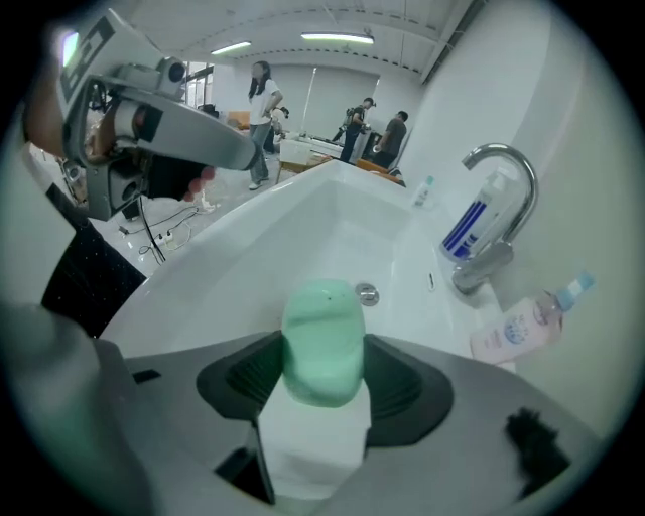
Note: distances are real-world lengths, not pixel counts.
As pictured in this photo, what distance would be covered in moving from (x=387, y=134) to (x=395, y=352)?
2996 millimetres

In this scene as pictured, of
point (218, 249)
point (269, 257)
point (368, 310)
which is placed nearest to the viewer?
point (218, 249)

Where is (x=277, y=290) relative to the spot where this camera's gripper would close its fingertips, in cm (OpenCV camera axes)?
(-8.7, 1.2, 19.2)

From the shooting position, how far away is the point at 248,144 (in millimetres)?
77

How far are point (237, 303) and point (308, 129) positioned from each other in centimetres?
484.3

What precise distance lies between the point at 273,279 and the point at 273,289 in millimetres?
21

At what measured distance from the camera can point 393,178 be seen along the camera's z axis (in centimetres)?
136.7

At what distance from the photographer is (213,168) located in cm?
9.6

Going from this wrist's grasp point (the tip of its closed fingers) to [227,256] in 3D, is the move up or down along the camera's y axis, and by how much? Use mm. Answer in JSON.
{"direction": "up", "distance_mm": 56}

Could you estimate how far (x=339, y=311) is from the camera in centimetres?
10.4

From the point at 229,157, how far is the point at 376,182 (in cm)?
61.5

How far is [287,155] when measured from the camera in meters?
1.524

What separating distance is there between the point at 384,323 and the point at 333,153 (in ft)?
13.458

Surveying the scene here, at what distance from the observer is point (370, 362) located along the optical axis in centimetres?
9.2

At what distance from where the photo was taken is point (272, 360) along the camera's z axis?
0.092 m

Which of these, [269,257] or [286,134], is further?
[286,134]

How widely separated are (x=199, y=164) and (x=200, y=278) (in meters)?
0.137

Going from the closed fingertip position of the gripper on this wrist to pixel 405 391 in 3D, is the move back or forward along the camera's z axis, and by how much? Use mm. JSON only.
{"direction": "back", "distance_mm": 50}

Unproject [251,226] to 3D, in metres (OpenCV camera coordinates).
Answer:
(-0.120, -0.054, 0.234)

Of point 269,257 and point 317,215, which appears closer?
point 269,257

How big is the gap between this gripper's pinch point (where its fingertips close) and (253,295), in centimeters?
17.9

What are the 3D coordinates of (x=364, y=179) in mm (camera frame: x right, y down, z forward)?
(162, -316, 556)

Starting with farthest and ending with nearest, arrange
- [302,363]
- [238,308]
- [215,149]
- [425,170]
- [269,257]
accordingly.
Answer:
1. [425,170]
2. [269,257]
3. [238,308]
4. [302,363]
5. [215,149]

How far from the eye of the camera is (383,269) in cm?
42.8

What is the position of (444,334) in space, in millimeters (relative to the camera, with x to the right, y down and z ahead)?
(187, 116, 183)

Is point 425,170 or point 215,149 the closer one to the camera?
point 215,149

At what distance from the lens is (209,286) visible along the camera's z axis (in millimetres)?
172
